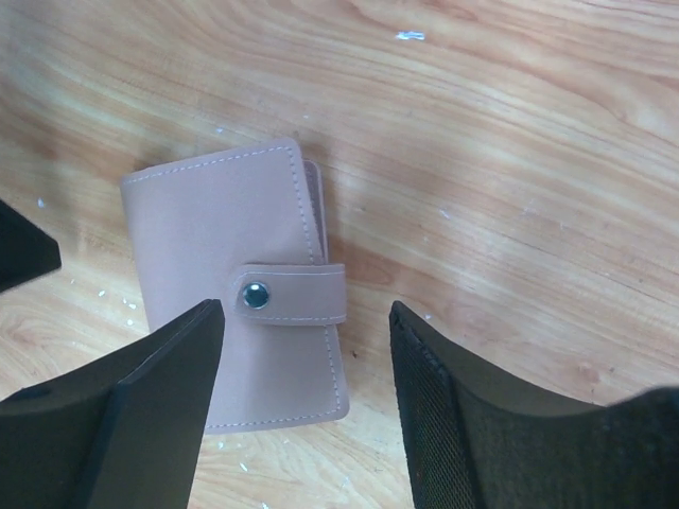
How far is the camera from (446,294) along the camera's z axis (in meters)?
0.179

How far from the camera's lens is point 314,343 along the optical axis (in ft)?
0.540

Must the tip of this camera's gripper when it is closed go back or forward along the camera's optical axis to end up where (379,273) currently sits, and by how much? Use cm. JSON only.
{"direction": "forward", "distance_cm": 3.2}

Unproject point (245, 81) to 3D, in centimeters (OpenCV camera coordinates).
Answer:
(-3.7, -6.8, 17.5)

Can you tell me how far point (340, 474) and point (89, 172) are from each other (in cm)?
16.8

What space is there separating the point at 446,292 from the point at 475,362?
0.281 feet

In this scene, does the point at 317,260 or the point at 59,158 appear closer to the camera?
the point at 317,260

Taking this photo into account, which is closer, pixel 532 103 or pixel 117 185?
pixel 532 103

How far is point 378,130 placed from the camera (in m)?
0.173

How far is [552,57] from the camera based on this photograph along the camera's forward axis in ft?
0.531

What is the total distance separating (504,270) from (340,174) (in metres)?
0.073

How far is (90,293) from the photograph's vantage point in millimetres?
198

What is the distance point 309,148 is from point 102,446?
0.132 metres

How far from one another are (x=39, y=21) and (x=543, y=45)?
198 mm

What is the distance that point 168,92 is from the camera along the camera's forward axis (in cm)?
18.0

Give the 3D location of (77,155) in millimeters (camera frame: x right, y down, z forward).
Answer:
(-112, -42, 188)

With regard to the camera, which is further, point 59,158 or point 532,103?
point 59,158

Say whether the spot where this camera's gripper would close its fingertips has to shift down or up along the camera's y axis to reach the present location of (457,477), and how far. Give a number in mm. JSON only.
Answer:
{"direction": "down", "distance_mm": 17}

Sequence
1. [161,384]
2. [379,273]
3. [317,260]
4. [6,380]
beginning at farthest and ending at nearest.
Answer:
[6,380] → [379,273] → [317,260] → [161,384]

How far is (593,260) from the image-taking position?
0.171 metres

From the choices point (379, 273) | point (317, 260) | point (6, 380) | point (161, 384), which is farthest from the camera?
point (6, 380)

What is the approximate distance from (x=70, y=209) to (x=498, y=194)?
177 millimetres

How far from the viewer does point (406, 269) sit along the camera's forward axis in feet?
0.589

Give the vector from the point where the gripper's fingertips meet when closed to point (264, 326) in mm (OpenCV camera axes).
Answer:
(-15, 7, 16)

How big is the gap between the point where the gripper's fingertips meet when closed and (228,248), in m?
0.038

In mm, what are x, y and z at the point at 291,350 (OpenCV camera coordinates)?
(-18, 35, 165)

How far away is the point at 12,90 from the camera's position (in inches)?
7.37
